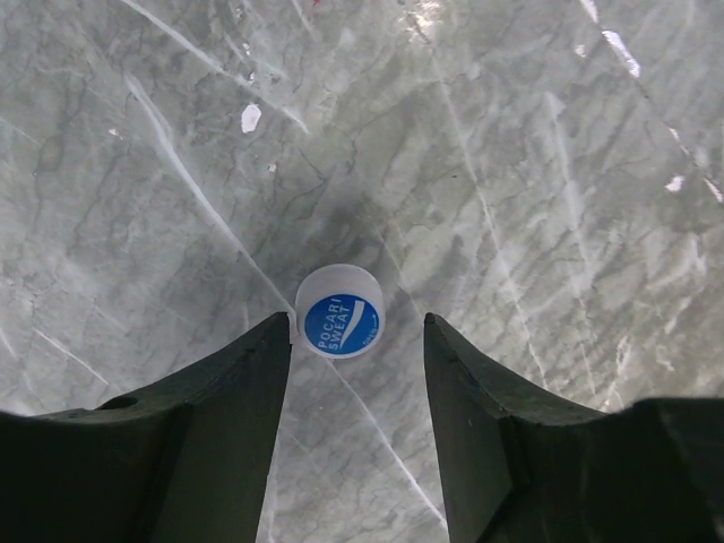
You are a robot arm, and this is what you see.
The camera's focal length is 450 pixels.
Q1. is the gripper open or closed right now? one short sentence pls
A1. The gripper is open.

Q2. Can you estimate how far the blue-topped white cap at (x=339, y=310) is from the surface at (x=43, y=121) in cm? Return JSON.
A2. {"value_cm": 9.7}

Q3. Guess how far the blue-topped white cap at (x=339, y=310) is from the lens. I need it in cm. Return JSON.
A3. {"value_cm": 13.3}

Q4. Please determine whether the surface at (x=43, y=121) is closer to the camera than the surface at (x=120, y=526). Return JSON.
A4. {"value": false}

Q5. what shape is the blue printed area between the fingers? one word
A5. Round

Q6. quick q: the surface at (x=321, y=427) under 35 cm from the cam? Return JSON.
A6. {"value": true}

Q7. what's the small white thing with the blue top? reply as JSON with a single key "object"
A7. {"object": "bottle cap"}

